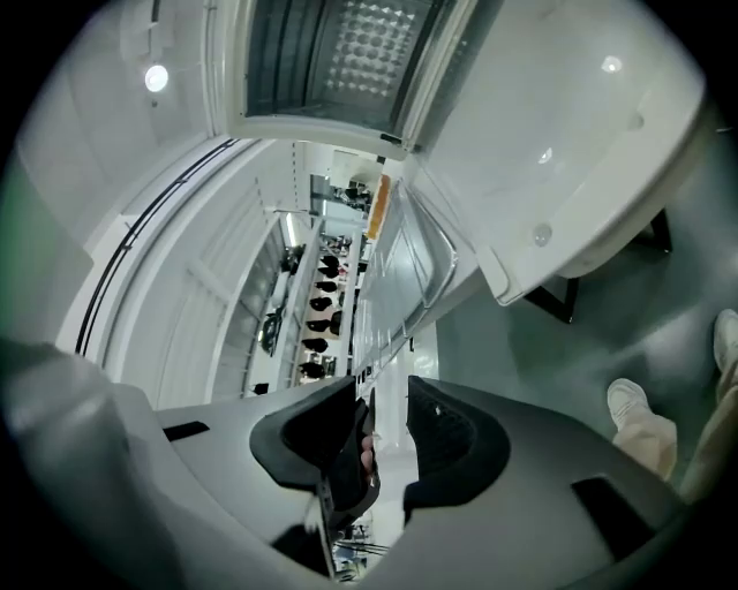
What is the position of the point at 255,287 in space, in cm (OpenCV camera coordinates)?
(-104.4, -5.8, 130.3)

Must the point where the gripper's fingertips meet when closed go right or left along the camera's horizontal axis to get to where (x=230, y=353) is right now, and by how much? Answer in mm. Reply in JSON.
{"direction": "left", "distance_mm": 1043}

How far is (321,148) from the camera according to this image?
318.3 cm

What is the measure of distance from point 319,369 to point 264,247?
46.83 inches

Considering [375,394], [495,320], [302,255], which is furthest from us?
[375,394]

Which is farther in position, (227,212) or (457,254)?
(227,212)

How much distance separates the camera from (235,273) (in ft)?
7.75

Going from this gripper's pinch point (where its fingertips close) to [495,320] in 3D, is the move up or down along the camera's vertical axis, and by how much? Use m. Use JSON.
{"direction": "down", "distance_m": 0.090}

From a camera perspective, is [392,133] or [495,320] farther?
[495,320]

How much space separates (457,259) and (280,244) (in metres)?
2.03

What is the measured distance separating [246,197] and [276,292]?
2.15 metres

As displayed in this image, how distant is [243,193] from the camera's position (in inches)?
79.30

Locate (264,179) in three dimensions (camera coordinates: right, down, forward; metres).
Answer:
(-2.013, -2.045, 2.436)

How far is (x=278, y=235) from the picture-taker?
62.60 inches

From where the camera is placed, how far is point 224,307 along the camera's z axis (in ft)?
6.94

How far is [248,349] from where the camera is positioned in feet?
4.29

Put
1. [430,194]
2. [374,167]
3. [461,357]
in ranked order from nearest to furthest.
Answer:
[430,194], [461,357], [374,167]

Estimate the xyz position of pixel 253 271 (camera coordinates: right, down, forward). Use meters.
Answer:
(-0.995, -0.183, 1.207)

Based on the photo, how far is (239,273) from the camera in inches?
97.08

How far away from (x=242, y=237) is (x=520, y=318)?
3503 mm

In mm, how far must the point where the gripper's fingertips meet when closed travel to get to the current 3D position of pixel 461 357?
1130

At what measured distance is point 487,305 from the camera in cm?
90.3

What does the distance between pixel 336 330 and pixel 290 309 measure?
0.86 meters

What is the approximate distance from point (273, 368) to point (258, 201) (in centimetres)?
303.9

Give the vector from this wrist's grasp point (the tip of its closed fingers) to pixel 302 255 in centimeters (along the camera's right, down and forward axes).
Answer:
(-61.9, -37.8, 125.3)

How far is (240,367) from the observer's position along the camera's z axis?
1157 millimetres

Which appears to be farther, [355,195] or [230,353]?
[355,195]
